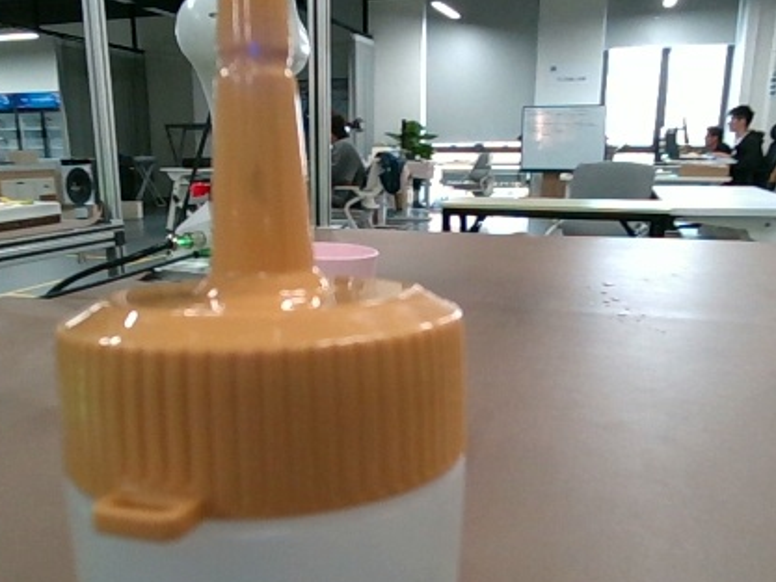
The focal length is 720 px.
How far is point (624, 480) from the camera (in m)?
0.428
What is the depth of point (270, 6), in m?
0.089
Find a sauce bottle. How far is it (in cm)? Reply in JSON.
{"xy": [268, 508], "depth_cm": 7.0}
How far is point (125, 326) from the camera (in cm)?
7.3
